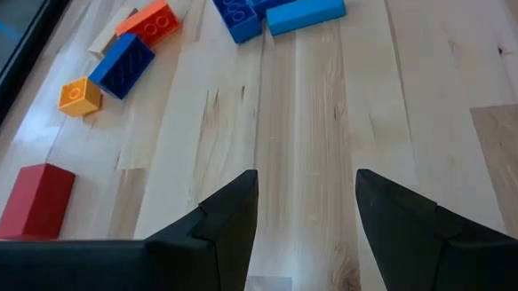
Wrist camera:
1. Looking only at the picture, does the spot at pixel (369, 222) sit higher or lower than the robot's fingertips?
lower
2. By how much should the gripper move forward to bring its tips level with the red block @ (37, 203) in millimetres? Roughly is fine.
106 mm
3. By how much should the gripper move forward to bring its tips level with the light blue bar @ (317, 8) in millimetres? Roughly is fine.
204 mm
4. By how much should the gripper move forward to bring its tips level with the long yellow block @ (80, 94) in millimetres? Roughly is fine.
195 mm
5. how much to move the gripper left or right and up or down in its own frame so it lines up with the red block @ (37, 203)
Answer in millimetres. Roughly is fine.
212 mm left, 80 mm down
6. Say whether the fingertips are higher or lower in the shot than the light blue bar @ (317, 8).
lower
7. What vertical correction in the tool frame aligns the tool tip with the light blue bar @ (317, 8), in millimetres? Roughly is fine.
75 mm up
